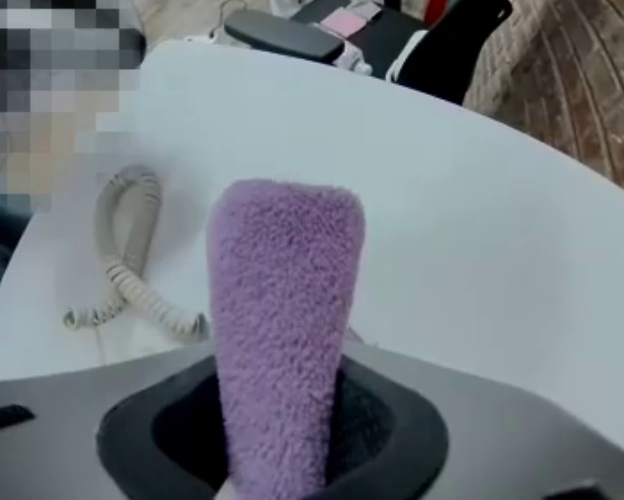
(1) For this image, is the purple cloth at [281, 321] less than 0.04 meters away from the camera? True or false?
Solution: False.
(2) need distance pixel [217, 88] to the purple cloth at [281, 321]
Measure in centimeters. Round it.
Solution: 24 centimeters.
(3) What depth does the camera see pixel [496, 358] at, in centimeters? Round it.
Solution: 17 centimeters.
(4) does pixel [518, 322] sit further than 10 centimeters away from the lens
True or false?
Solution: True.
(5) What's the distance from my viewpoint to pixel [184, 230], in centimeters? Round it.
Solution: 18 centimeters.
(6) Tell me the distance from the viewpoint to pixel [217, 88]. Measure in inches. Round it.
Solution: 8 inches.
